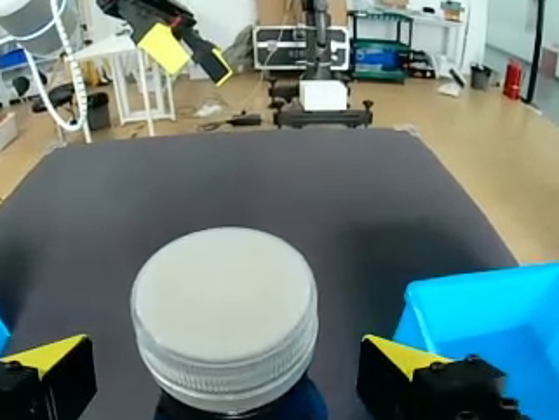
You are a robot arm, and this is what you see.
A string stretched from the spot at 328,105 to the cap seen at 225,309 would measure two hundred forty-seven centimetres.
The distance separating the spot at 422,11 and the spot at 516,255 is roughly three hundred forty-nine centimetres.
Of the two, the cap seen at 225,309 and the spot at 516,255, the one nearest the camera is the cap seen at 225,309.
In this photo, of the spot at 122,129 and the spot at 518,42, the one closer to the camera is the spot at 122,129.
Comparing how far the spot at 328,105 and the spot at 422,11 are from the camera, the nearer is the spot at 328,105.
